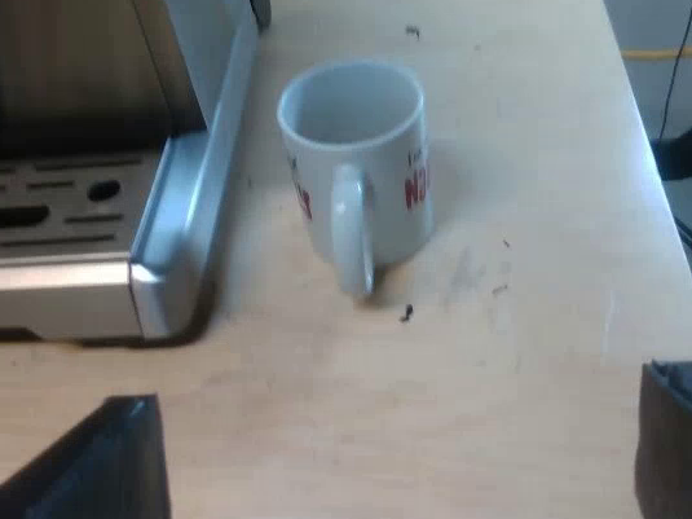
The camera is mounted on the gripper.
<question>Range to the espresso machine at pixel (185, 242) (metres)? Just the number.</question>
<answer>0.445</answer>
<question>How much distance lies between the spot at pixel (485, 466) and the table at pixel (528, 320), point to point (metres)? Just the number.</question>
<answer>0.094</answer>
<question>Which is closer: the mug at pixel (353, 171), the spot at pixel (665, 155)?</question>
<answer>mug at pixel (353, 171)</answer>
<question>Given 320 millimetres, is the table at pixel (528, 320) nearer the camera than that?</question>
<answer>No.</answer>
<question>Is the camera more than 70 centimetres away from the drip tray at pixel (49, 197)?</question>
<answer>No.</answer>
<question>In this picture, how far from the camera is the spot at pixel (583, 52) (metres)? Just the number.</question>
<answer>0.604</answer>
